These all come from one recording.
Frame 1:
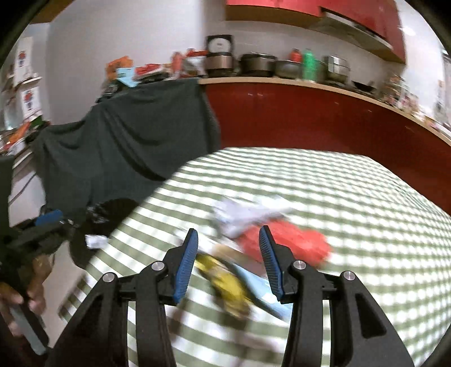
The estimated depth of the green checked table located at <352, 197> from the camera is 26 centimeters.
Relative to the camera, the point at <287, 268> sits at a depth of 7 centimeters.
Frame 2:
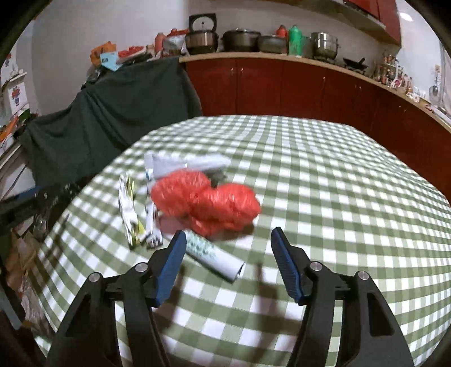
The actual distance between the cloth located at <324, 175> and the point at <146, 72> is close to 131 centimeters.
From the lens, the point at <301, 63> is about 93 centimeters away.
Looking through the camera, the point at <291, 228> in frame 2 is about 16 centimeters away.
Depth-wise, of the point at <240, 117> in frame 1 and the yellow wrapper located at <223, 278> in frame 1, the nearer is the yellow wrapper located at <223, 278> in frame 1.
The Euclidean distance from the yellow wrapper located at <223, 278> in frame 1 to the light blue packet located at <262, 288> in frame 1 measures 4 centimeters.
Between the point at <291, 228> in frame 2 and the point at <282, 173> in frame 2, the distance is 9 centimeters.
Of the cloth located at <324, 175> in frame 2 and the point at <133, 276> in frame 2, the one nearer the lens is the point at <133, 276> in frame 2.
